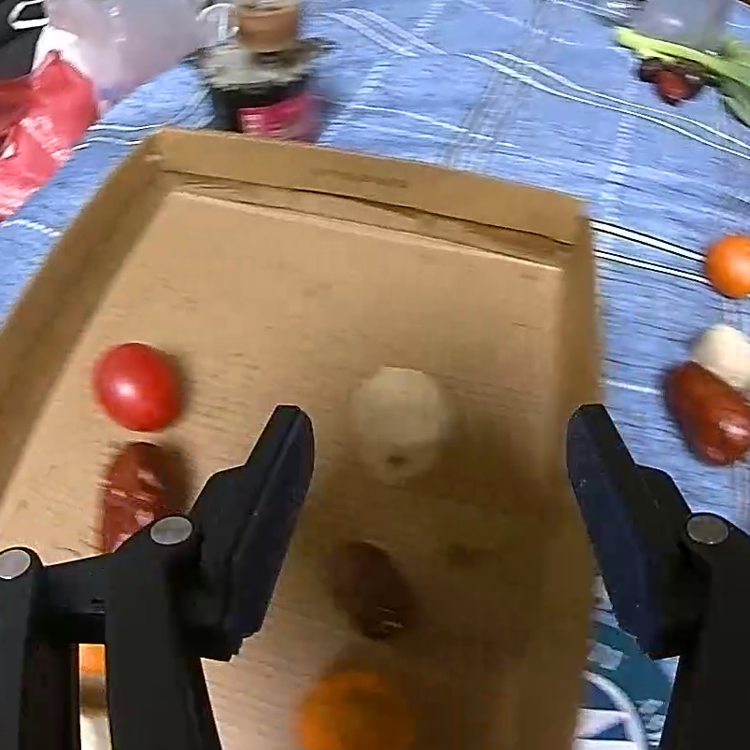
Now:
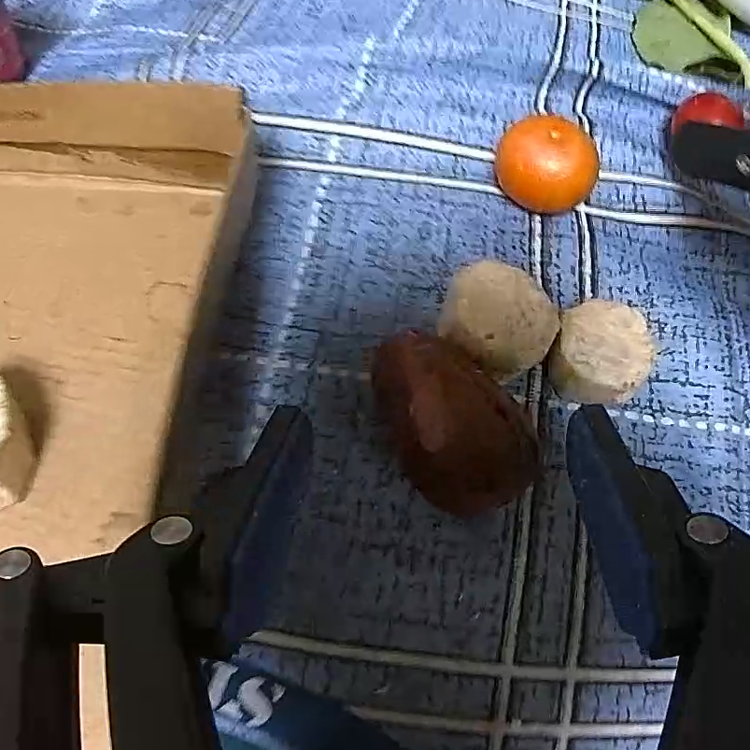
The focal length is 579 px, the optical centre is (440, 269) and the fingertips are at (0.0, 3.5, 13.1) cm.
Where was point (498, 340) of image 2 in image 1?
[733, 374]
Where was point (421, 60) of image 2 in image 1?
[648, 182]
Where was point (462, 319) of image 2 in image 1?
[713, 361]
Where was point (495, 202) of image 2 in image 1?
[705, 288]
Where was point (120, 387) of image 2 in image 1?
[501, 398]
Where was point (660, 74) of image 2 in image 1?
out of view
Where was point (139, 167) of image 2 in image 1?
[477, 237]
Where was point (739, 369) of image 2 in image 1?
out of view
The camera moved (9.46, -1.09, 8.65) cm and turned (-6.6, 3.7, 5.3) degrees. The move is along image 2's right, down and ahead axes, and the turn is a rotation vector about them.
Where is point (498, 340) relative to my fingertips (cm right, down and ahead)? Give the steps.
Same point in image 1: (733, 374)
Lens distortion: too large to triangulate
Estimated depth ≈ 13.5 cm
Right of the camera = (x - centre x) × depth / focal length = (498 - 440) × 13.5 / 579 = 1.4 cm
Down from the camera = (y - centre y) × depth / focal length = (340 - 269) × 13.5 / 579 = 1.7 cm
From the fingertips = (right, down, depth) - fingertips = (1.4, 1.7, 13.5) - (0.0, 3.5, 13.1) = (1.4, -1.8, 0.4) cm
Between the fingers? maybe
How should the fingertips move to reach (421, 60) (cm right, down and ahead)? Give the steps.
Same point in image 1: (648, 182)
Lens distortion: too large to triangulate
Estimated depth ≈ 21.4 cm
Right of the camera ≈ -0.7 cm
Down from the camera ≈ -8.1 cm
From the fingertips = (right, down, depth) - fingertips = (-0.7, -8.1, 21.4) - (0.0, 3.5, 13.1) = (-0.7, -11.6, 8.3) cm
Between the fingers? no
